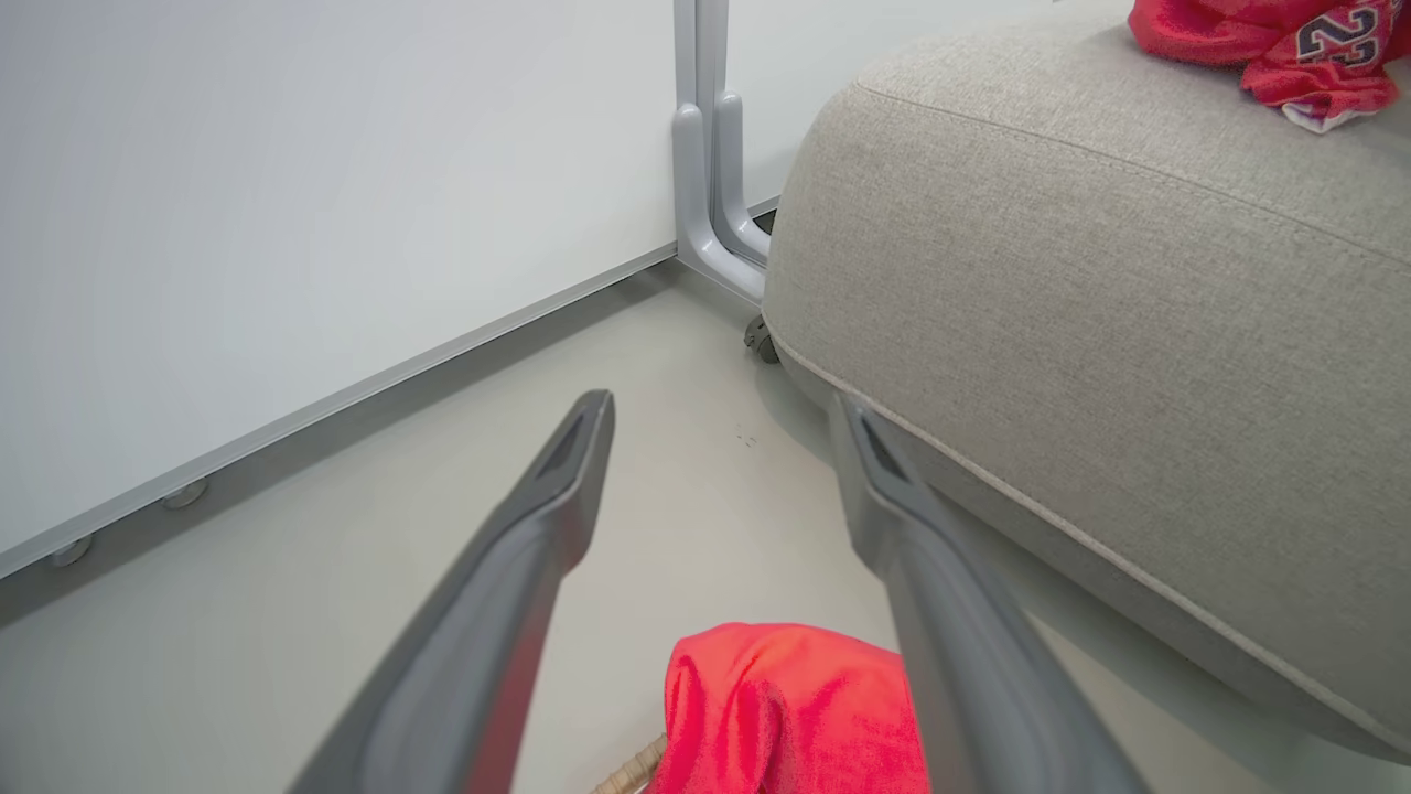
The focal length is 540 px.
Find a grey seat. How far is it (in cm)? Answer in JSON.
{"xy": [1089, 263], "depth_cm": 28.1}
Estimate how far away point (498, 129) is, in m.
0.464
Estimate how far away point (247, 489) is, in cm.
49.8
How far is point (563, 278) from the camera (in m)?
0.595
